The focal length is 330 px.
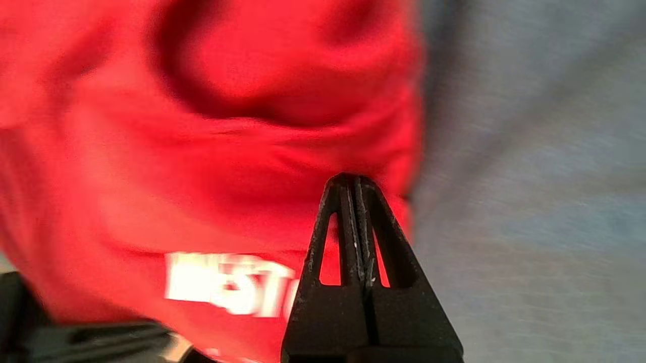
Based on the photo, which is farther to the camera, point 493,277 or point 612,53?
point 493,277

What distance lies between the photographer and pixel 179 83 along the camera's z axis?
11.2cm

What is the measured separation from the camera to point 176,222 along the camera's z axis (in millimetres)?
138

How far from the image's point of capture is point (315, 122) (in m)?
0.108

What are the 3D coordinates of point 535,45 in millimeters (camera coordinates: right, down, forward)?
(62, -40, 94)

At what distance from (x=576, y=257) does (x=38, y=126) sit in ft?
0.722

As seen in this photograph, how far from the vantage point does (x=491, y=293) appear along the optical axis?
0.436 feet

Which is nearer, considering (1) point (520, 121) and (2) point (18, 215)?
(1) point (520, 121)

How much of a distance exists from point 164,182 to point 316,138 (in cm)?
6.8

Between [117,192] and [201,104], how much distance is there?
60 millimetres

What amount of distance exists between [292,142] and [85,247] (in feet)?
0.411

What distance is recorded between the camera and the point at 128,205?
0.457 feet

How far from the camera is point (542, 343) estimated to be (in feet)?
0.437

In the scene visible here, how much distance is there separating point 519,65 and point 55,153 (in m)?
0.182

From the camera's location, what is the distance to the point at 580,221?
11.3 cm

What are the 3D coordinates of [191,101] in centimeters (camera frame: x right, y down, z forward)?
(-4.6, -2.9, 11.3)

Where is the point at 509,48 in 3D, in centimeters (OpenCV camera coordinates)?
(5.5, -4.0, 9.5)

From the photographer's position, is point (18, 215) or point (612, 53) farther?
point (18, 215)

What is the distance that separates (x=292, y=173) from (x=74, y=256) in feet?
0.424

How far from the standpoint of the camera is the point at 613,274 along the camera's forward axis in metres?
0.117

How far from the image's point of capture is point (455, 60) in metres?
0.100
